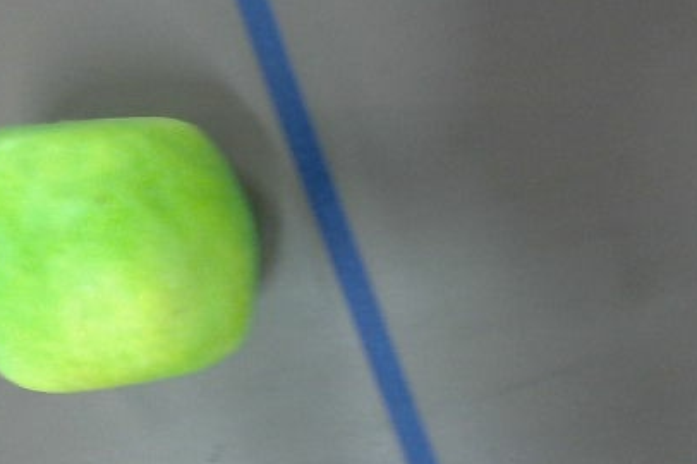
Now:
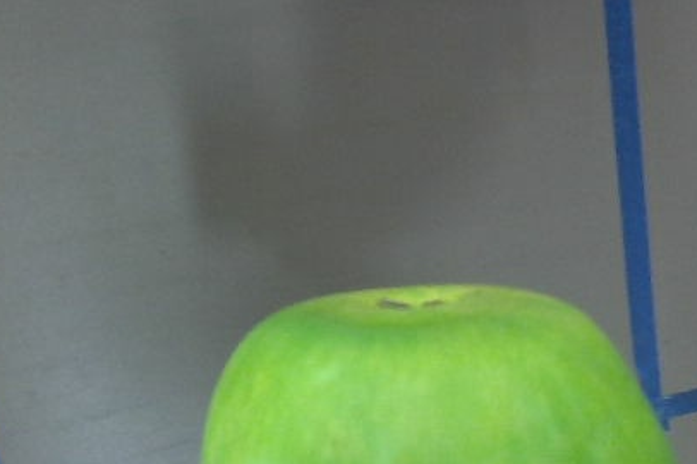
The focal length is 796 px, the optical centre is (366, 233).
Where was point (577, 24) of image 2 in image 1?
out of view
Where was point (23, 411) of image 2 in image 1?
[437, 382]
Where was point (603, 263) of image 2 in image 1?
out of view
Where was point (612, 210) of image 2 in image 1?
out of view
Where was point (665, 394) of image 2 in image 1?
out of view
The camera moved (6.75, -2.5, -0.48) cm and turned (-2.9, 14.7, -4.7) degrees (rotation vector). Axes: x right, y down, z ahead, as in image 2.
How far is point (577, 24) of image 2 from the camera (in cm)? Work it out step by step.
Match in image 1: out of view, so can't triangulate
Estimated depth: about 27.0 cm
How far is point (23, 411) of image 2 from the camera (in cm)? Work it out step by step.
Match in image 1: (437, 382)
Lens distortion: small
Corrected for the turn = (437, 382) rotated by (2.9, -14.7, 4.7) degrees = (221, 339)
Shift in x = 221 - 23 = 198 px
Pixels from centre = 221 - 366 = -145 px
Depth = (focal length * move right - pixels from centre * move ahead) / shift = (796 * 6.75 - (-145) * (-0.48)) / 198 = (5373 - 69.6) / 198 = 5303.4 / 198 = 26.8 cm
